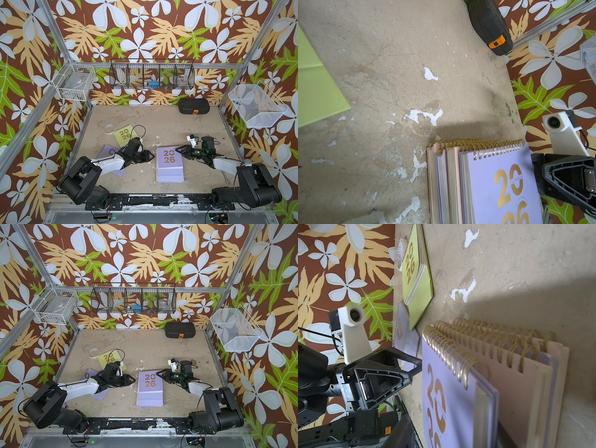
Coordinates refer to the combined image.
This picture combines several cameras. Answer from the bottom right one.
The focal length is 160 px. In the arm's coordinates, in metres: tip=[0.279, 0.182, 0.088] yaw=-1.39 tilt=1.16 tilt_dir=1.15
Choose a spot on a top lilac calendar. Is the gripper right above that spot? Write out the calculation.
Top lilac calendar: pixel (446, 404)
Spot straight below the gripper: (455, 421)
Error right in the picture ≈ -0.019 m
Error up in the picture ≈ 0.003 m
Picture right, in the arm's axes = (cos(yaw), sin(yaw)) = (cos(-1.39), sin(-1.39)) = (0.180, -0.984)
Picture up, in the arm's axes = (-sin(yaw), cos(yaw)) = (0.984, 0.180)
Move = error right · picture right + error up · picture up = -0.019 · (0.180, -0.984) + 0.003 · (0.984, 0.180) = (0.000, 0.019) m
New position = tip + move = (0.279, 0.182) + (0.000, 0.019) = (0.279, 0.201) m
Length of the move = √(0.000² + 0.019²) = 0.019 m
Lined up (within 0.02 m)? 0.019 < 0.02, so yes
